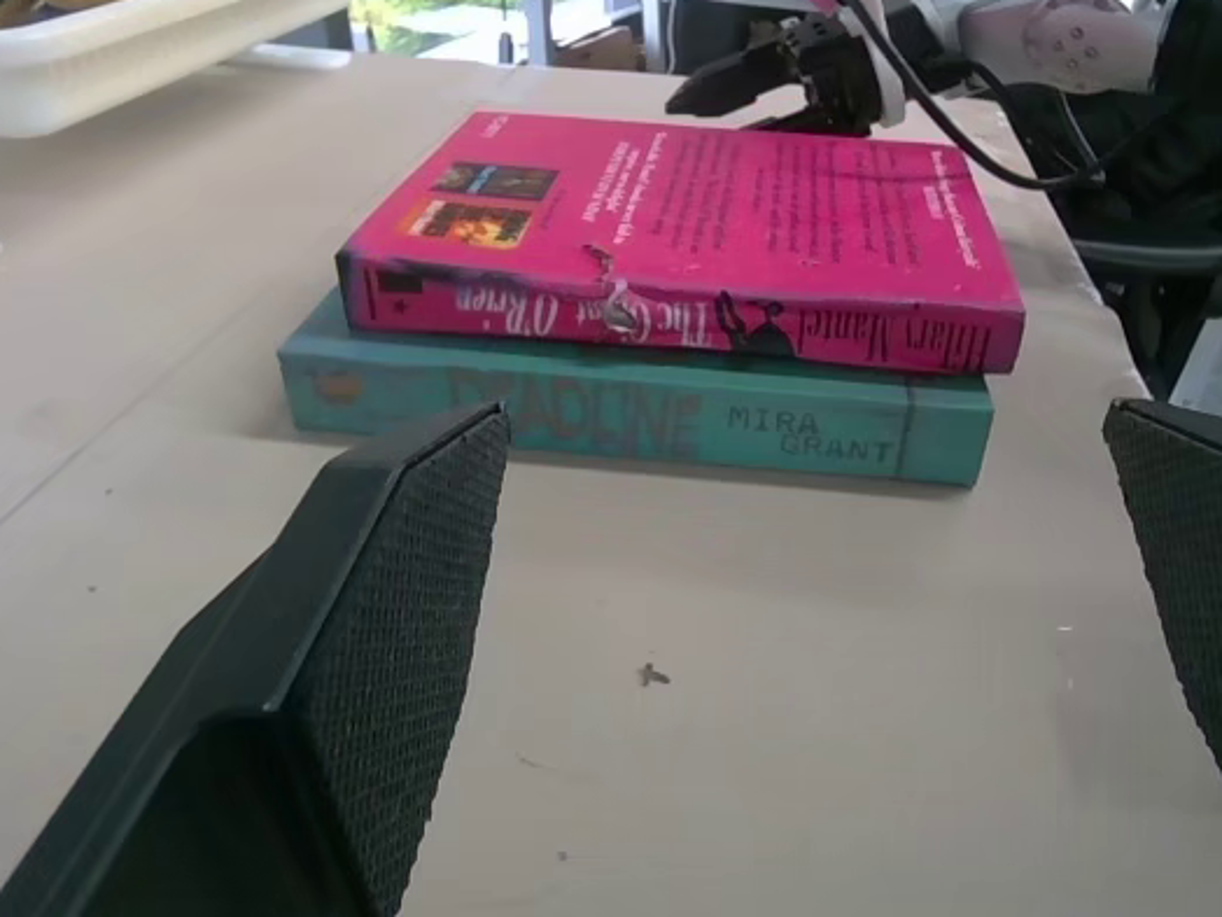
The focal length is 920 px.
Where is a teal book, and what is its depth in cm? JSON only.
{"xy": [637, 421], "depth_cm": 29.7}
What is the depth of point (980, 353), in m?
0.297
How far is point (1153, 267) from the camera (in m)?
0.863
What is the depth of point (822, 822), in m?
0.200
